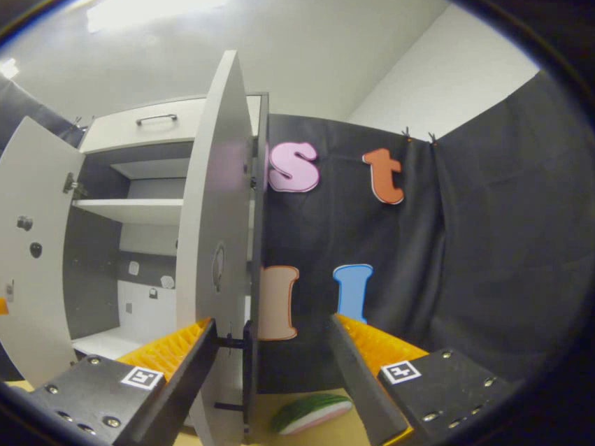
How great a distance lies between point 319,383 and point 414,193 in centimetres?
92.2

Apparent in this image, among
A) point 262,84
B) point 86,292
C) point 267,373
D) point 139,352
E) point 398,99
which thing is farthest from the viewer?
point 262,84

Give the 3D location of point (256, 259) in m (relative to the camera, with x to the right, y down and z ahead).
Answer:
(-0.067, 0.068, 0.355)

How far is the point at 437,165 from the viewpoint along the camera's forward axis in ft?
2.763

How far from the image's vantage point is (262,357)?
25.71 inches

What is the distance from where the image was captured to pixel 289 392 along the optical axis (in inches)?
25.26

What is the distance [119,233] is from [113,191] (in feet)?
0.508

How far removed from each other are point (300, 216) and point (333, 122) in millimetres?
504

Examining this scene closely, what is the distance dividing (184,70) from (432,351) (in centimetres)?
252.8

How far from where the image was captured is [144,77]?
117.1 cm

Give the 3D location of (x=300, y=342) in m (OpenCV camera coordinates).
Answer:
(0.026, 0.473, 0.677)

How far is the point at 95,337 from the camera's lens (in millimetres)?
351

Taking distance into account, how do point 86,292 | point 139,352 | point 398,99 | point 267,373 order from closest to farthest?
point 139,352, point 86,292, point 267,373, point 398,99

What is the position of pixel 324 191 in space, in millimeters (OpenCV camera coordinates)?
(95, -126, 773)

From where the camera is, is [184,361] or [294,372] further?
[294,372]

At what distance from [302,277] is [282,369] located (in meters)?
0.412

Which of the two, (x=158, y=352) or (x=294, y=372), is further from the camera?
(x=294, y=372)

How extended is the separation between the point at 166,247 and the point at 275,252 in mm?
346

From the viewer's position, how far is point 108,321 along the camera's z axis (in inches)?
17.43

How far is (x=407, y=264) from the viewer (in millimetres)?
743

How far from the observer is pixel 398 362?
8.1 cm

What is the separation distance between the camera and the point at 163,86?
4.430 ft

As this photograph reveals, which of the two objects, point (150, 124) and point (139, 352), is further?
point (150, 124)
